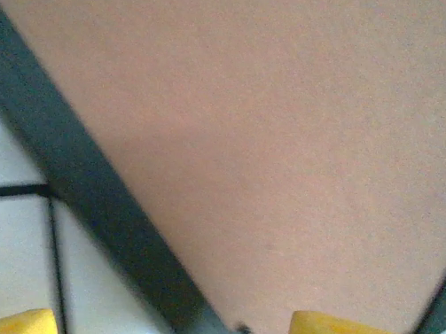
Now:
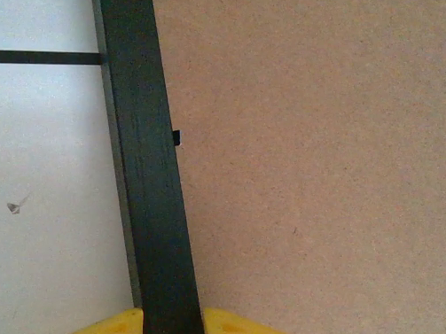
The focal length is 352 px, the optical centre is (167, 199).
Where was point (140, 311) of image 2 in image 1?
on the gripper
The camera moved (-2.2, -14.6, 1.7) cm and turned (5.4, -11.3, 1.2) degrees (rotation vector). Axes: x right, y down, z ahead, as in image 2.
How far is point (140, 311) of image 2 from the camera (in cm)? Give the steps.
In image 1: it moves with the camera, so can't triangulate
Estimated depth ≈ 8.8 cm
